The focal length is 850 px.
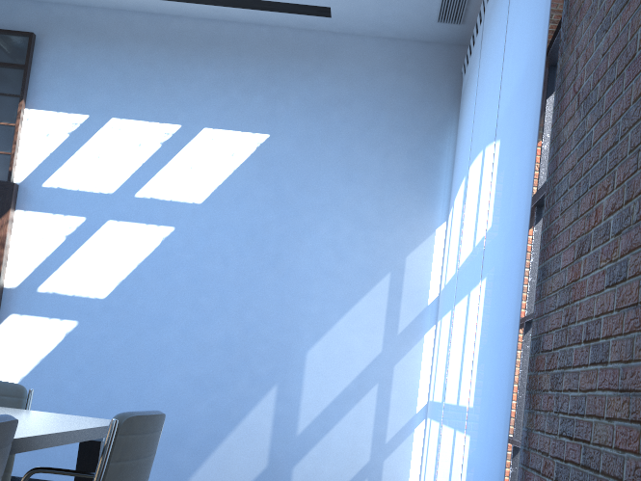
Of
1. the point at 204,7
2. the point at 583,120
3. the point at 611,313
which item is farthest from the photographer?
the point at 204,7

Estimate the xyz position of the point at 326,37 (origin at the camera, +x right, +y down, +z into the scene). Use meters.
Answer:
(0.05, -1.68, 7.26)

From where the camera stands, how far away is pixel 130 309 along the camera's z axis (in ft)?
22.8

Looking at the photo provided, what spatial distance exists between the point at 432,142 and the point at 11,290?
3.64 metres

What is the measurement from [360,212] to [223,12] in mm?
1976

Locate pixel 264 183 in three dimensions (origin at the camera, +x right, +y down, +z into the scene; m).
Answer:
(-0.45, -0.46, 7.07)

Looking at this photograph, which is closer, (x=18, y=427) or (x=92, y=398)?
(x=18, y=427)

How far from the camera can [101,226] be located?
708 centimetres

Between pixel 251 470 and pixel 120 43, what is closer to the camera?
pixel 251 470

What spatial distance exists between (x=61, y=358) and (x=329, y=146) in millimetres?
2770

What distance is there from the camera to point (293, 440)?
22.0 feet

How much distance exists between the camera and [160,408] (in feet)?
22.3

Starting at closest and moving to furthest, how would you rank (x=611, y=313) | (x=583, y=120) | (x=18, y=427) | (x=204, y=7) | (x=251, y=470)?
(x=611, y=313), (x=583, y=120), (x=18, y=427), (x=251, y=470), (x=204, y=7)

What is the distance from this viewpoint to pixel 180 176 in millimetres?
7117

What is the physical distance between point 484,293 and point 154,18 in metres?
4.50

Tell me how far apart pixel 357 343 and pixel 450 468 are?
2.36 meters

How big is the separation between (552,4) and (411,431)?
3307mm

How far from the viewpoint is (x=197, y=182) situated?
7105 millimetres

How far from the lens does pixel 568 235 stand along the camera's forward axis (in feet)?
8.86

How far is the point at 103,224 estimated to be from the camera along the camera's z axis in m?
7.08

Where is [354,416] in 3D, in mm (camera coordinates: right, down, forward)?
(268, 1403, 6705)

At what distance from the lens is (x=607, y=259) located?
7.19 ft
